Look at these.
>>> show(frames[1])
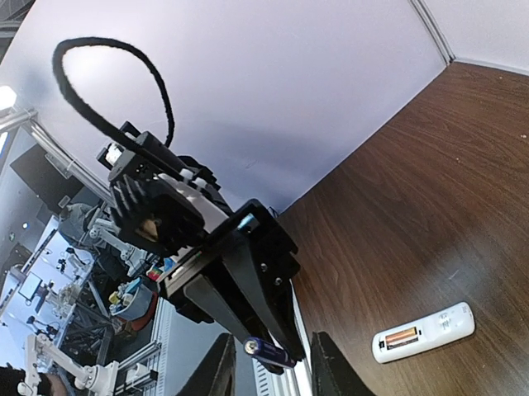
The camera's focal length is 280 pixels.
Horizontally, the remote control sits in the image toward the right.
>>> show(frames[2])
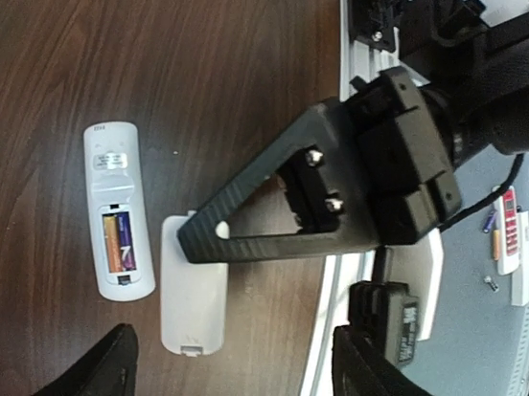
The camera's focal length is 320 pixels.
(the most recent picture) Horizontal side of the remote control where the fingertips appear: right
